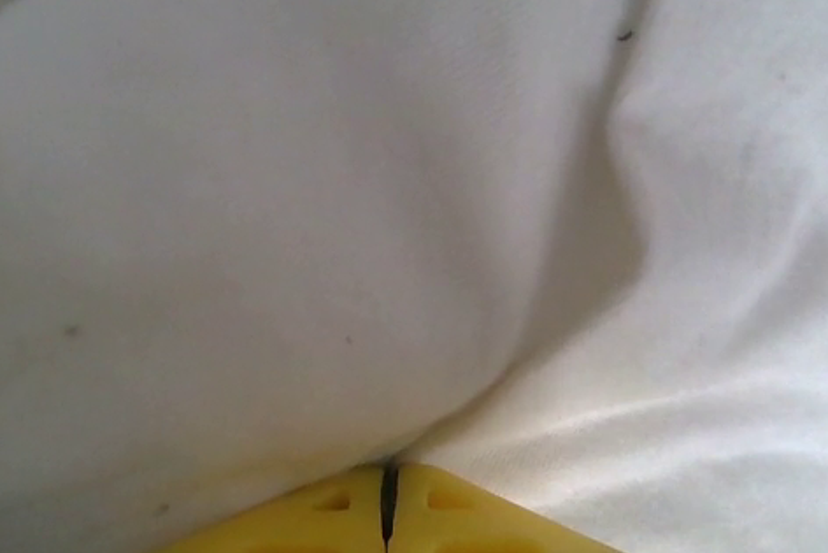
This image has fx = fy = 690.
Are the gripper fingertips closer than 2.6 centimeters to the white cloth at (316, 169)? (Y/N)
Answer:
N
